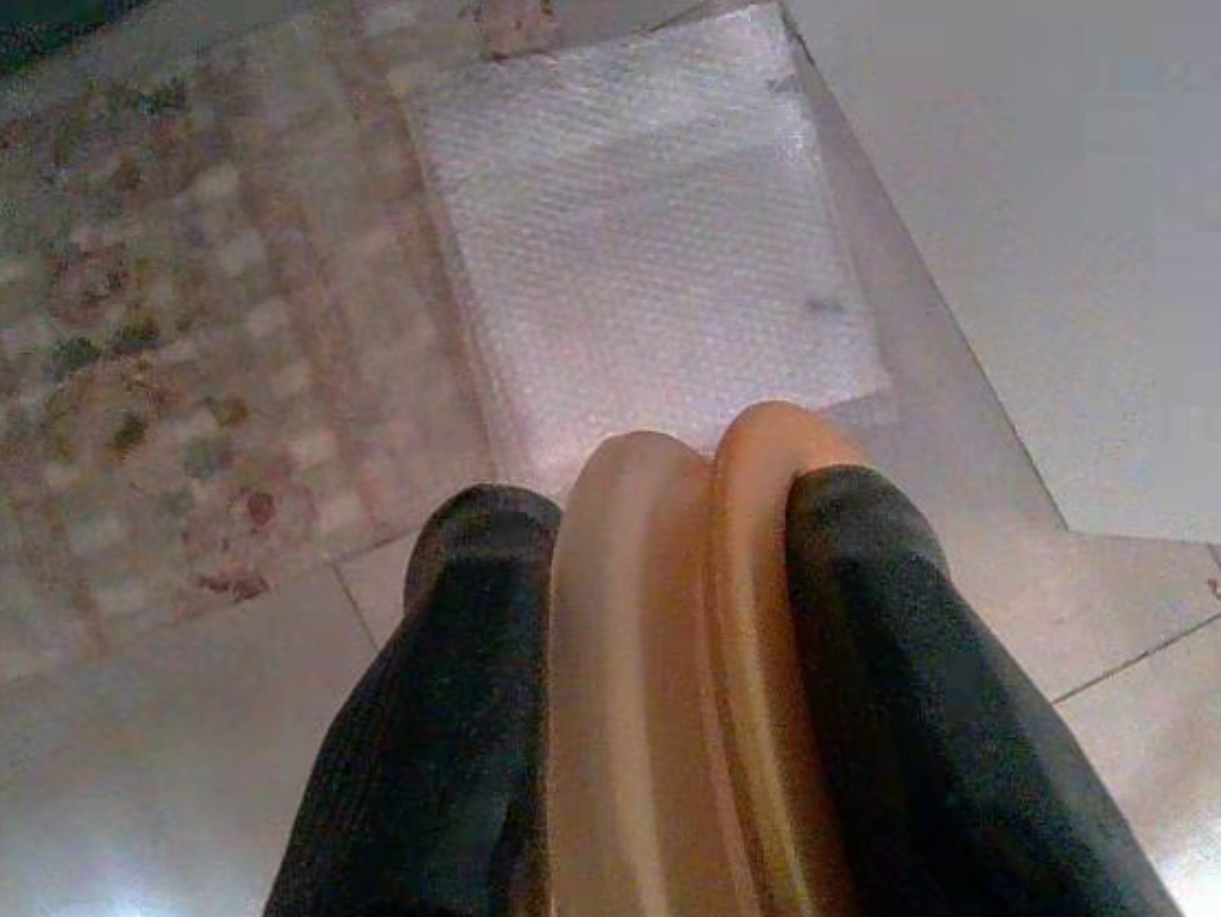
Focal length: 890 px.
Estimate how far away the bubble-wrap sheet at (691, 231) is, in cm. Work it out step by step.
True size ≈ 28.0 cm
Edges: (466, 299), (831, 189)
Apparent size = √((831 - 466)² + (299 - 189)²) = 381 px
Distance from the camera = focal length · true size / apparent size = 890 · 28.0 / 381 = 65.4 cm
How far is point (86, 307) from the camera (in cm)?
65.9
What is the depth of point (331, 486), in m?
0.66
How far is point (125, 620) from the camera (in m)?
0.66
